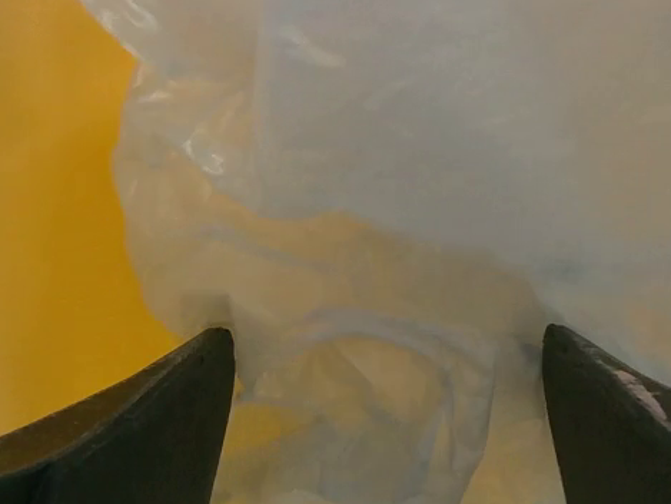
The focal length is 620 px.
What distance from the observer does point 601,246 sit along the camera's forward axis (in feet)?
0.455

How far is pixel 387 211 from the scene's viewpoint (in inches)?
5.49

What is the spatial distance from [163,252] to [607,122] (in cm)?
10.8

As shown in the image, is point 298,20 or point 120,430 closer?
point 120,430

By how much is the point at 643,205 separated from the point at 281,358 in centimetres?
9.2

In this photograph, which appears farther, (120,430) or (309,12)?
(309,12)

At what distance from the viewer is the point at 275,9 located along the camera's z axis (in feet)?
0.438

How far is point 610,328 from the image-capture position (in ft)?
0.461

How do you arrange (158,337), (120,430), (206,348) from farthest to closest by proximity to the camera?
(158,337), (206,348), (120,430)

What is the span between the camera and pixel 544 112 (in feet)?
0.456

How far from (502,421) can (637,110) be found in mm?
81

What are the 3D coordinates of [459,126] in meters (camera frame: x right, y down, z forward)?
(0.028, -0.028, 0.135)

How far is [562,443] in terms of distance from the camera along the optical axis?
0.407 feet

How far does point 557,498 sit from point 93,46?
0.147 metres

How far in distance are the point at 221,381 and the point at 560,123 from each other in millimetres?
96

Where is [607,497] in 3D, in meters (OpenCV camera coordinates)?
(0.046, 0.041, 0.099)

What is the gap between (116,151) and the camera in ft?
0.484

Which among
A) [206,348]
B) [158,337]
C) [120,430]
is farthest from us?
[158,337]

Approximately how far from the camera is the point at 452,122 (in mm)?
135

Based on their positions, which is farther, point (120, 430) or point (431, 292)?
point (431, 292)

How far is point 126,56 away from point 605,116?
0.368ft

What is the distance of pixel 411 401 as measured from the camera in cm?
13.8

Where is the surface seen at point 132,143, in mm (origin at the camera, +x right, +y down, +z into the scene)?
(-45, -24, 144)
